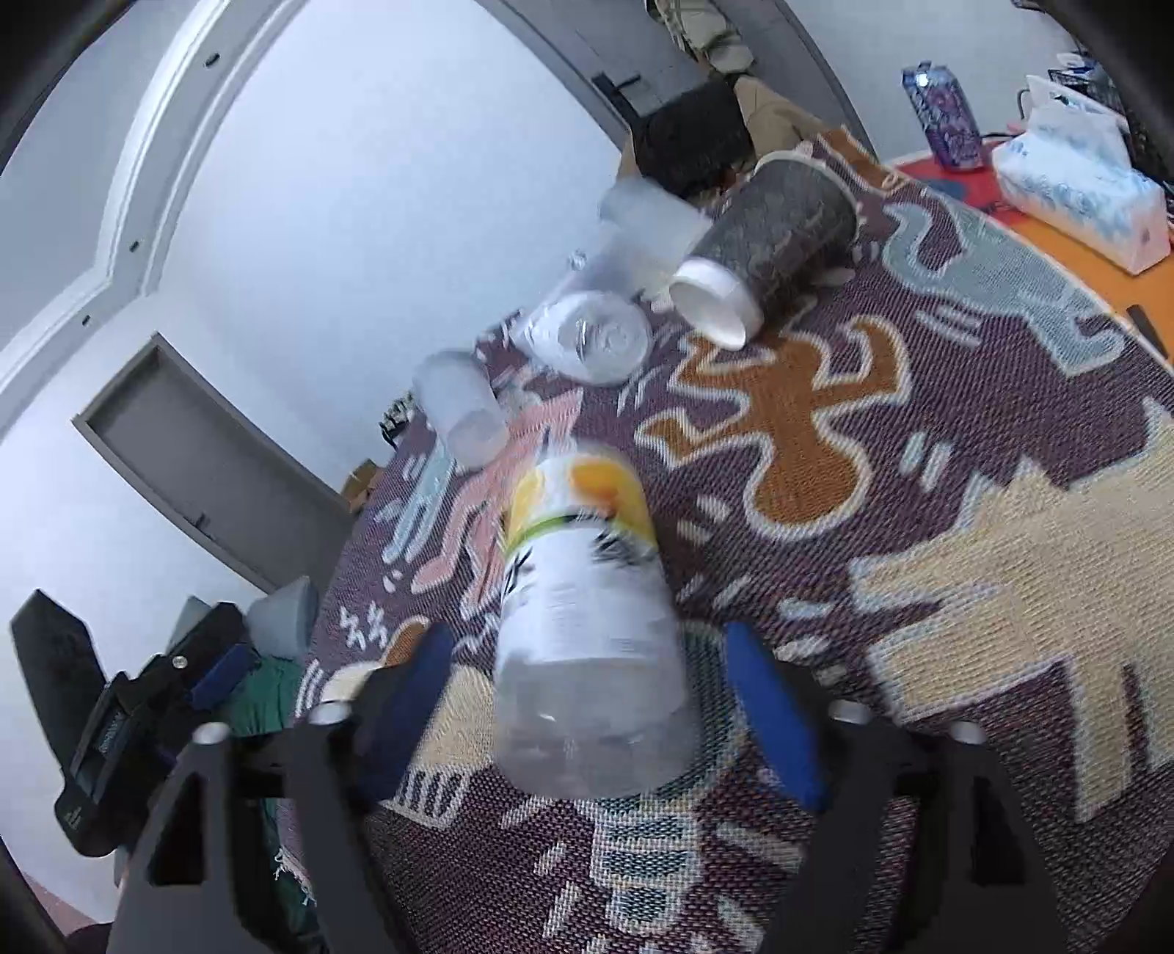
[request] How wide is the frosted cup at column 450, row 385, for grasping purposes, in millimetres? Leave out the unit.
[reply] 64
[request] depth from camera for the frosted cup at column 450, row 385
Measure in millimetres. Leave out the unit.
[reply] 412
